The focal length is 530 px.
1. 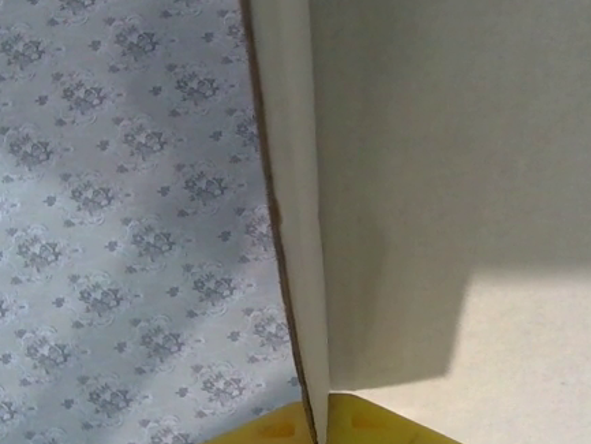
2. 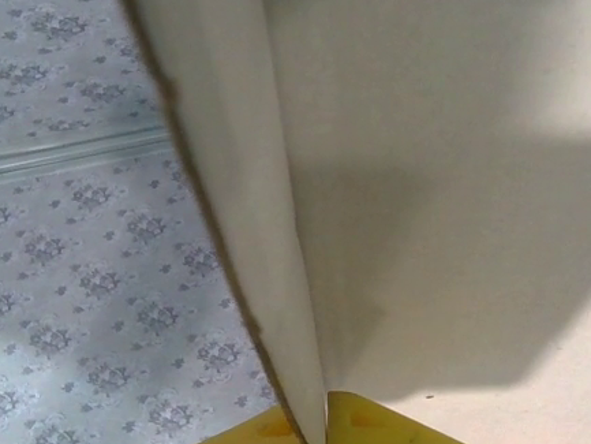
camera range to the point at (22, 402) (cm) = 62
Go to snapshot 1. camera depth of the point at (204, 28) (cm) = 63
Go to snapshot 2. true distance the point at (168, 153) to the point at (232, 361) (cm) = 29
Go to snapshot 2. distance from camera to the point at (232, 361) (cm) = 63
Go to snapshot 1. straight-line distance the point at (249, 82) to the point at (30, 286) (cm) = 34
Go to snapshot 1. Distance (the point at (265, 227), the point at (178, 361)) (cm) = 18
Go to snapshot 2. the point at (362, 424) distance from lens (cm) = 8
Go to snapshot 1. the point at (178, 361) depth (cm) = 62
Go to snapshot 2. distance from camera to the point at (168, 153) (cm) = 72
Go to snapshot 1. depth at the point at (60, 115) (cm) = 62
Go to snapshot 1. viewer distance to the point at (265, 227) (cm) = 62
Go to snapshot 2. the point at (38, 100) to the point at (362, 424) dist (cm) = 65
